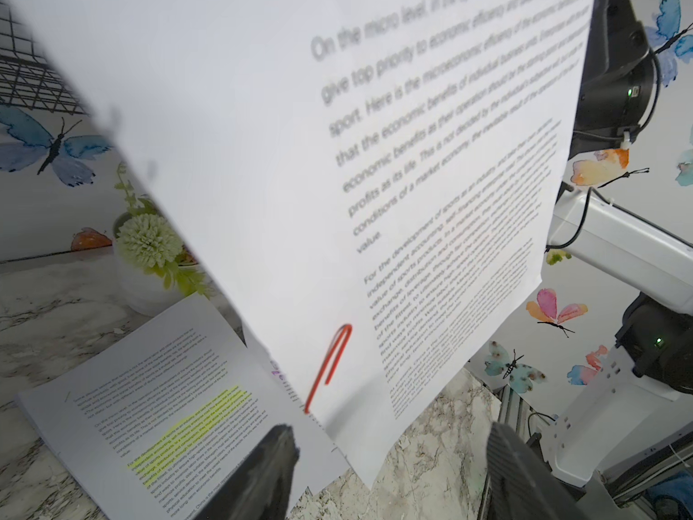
Which direction, left or right, aligns the end effector with the red paperclip? Answer in a sentence.
That's left.
Teleop check: in the wrist view, should I jog up or down to line up with the red paperclip, and how far (m)? Tell me briefly.
Roughly 0.013 metres up.
In the approach direction, what's the distance between the fingertips and the red paperclip (m)? Tell me briefly.
0.033 metres forward.
